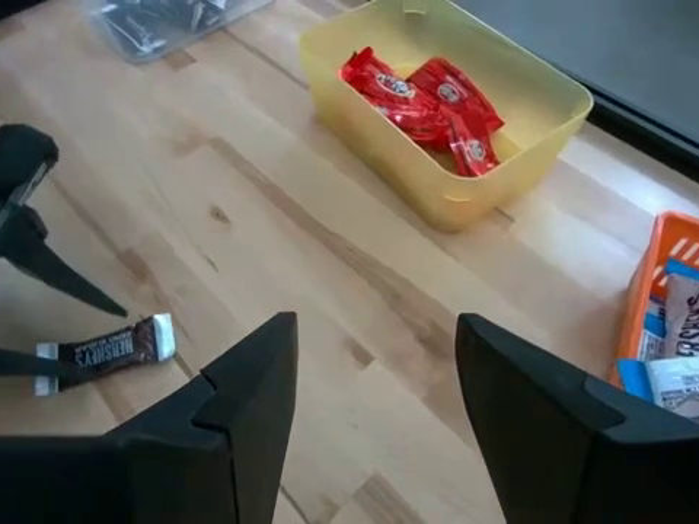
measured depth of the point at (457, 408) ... 268 mm.
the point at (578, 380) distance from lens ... 75 mm.
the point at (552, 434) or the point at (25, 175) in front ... The point at (552, 434).
